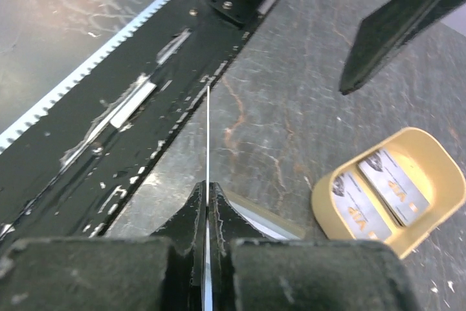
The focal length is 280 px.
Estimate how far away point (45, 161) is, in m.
0.256
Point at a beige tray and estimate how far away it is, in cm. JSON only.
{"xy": [432, 170], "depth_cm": 35.1}
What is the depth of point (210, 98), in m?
0.335
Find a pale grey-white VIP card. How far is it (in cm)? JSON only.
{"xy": [369, 228], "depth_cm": 30.9}
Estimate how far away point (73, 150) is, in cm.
26.5
